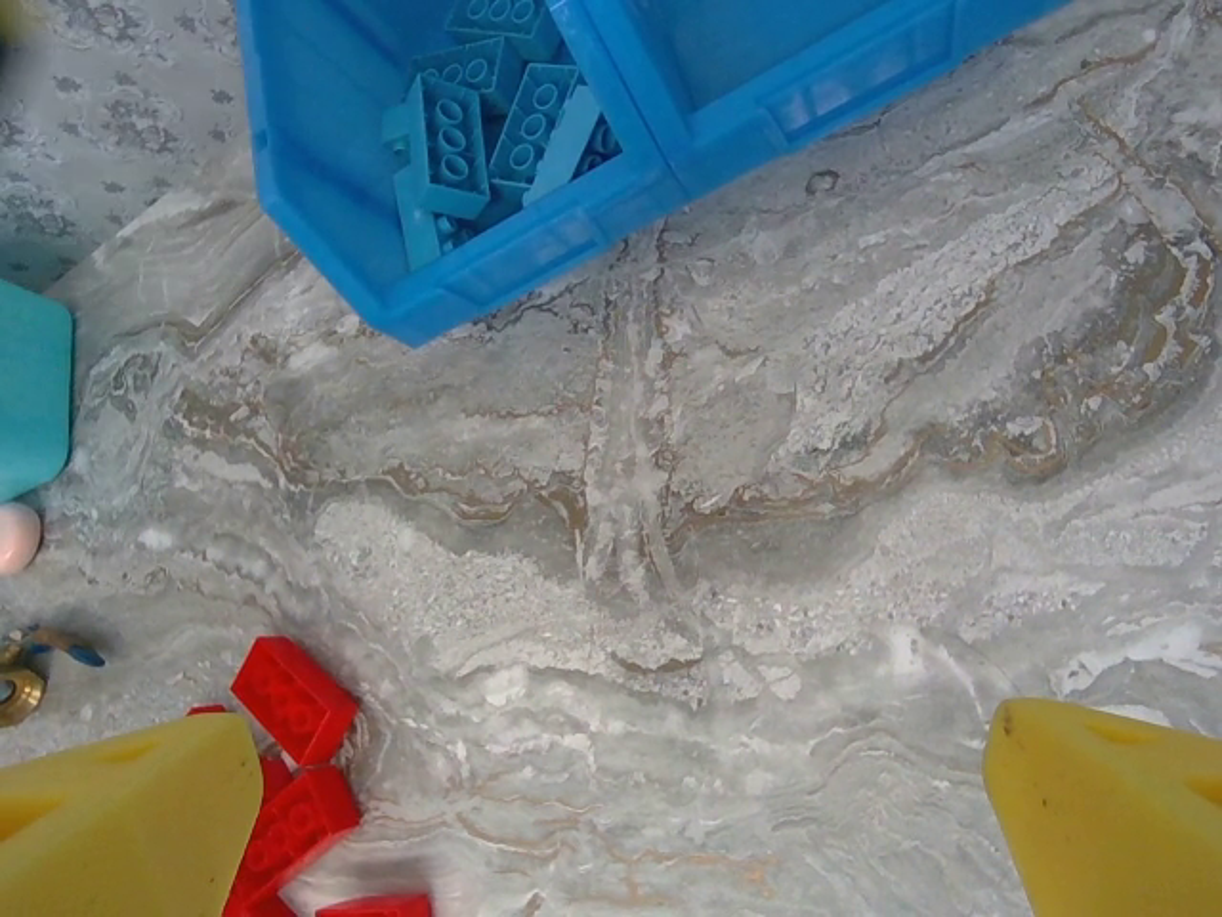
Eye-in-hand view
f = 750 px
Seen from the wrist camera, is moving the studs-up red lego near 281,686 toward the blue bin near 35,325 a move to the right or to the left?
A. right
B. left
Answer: B
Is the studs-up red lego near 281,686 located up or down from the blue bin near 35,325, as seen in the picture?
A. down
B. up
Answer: A
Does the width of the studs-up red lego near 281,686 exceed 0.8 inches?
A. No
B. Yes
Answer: B
